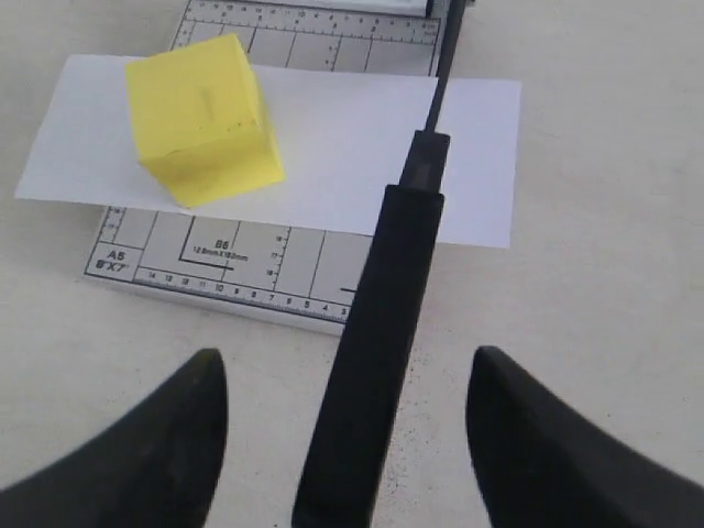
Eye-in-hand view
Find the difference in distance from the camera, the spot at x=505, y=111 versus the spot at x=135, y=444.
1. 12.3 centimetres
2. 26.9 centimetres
2
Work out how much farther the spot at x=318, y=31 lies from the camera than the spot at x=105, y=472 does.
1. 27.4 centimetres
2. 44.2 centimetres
1
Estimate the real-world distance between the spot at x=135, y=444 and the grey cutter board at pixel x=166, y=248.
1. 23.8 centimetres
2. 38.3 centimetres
1
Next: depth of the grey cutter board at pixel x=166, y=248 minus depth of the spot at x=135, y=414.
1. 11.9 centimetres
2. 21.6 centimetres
2
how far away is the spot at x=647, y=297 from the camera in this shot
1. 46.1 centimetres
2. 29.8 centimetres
2
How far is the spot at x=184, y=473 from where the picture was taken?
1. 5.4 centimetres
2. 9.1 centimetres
2
